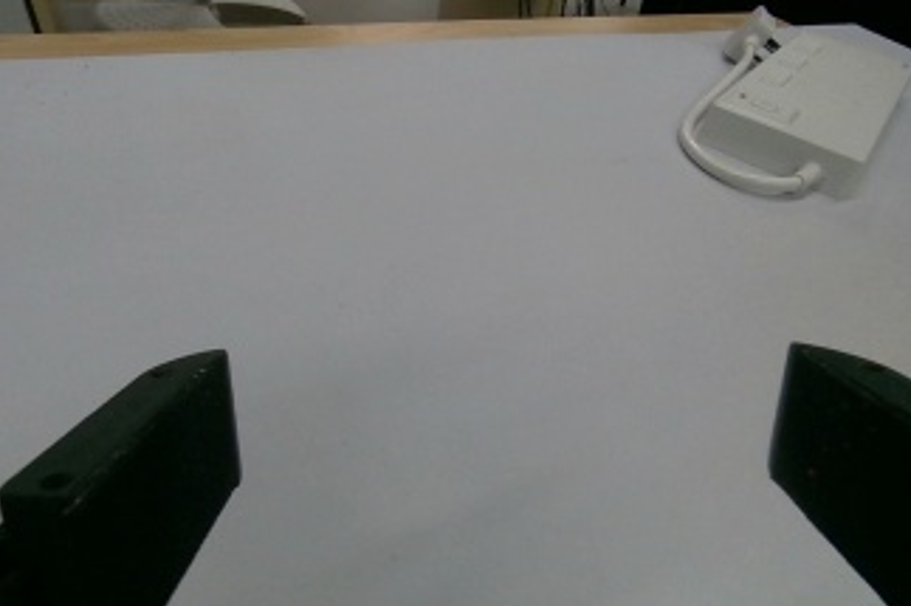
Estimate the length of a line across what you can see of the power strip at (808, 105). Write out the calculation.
True span ≈ 8.5 cm
Edges: (742, 76), (879, 136)
Span in pixels = √((879 - 742)² + (136 - 76)²) = 150 px
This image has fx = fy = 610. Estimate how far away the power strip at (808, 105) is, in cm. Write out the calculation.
Depth = focal length · true span / span in pixels = 610 · 8.5 / 150 = 34.6 cm
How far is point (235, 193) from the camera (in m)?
0.274
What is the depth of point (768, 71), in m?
0.395
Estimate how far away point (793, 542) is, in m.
0.181
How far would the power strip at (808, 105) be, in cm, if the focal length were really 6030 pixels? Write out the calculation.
Depth = focal length · true span / span in pixels = 6030 · 8.5 / 150 = 341.7 cm
